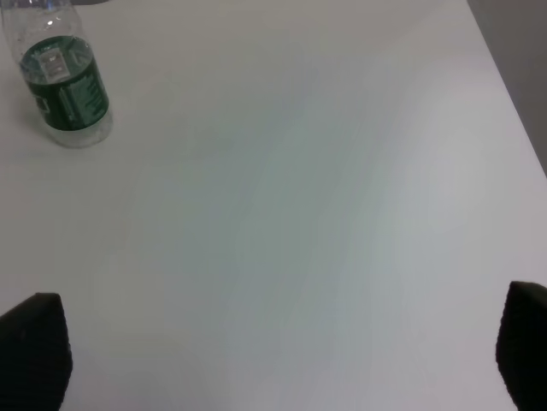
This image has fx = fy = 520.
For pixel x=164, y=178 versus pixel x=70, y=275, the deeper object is pixel x=164, y=178.
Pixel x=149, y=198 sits 42.1 centimeters from the camera.
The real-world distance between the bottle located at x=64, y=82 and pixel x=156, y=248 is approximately 13.7 centimeters.
